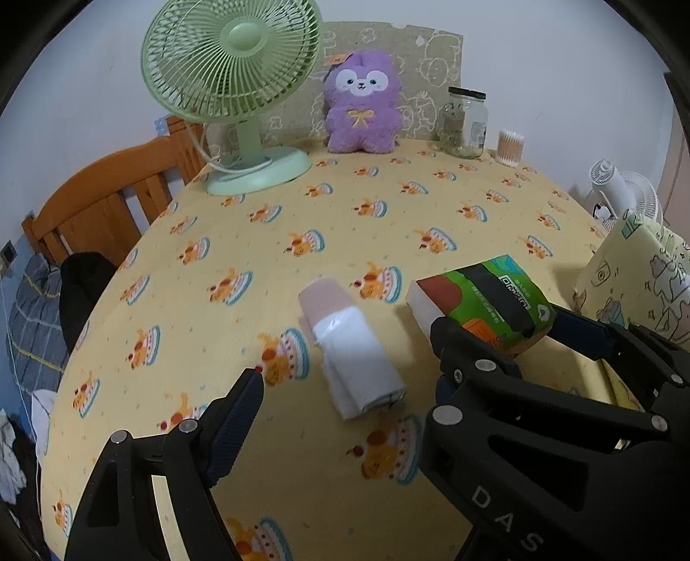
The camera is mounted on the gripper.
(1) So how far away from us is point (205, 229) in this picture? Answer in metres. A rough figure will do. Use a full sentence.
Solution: The range from the camera to point (205, 229) is 0.26 m.
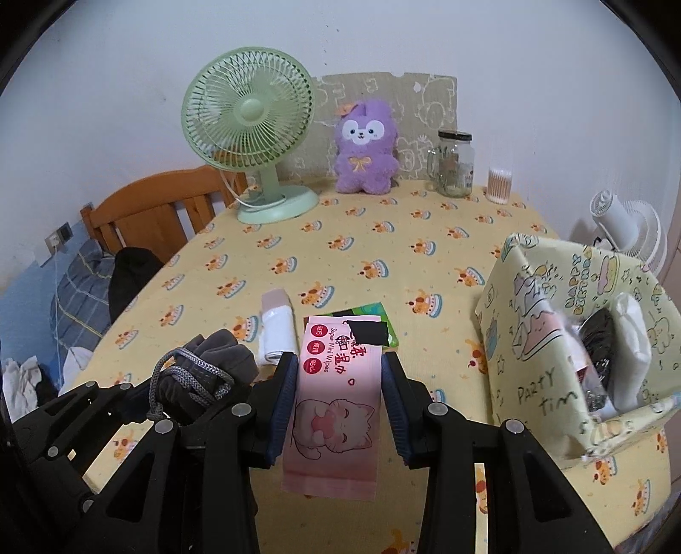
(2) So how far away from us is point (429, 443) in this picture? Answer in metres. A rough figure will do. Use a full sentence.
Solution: The range from the camera to point (429, 443) is 0.07 m.
